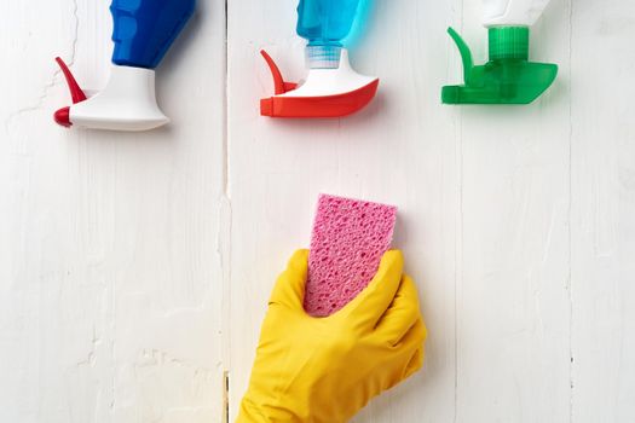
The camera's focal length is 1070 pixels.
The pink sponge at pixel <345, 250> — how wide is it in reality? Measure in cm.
6.0 centimeters
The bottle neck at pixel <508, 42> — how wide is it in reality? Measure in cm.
3.1 centimeters
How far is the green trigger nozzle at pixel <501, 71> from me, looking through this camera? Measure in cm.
87.5 centimeters
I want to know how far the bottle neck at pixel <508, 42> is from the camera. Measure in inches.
34.4 inches
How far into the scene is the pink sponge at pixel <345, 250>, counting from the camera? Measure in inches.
35.1 inches
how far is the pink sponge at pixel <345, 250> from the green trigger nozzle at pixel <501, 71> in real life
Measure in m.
0.195 meters
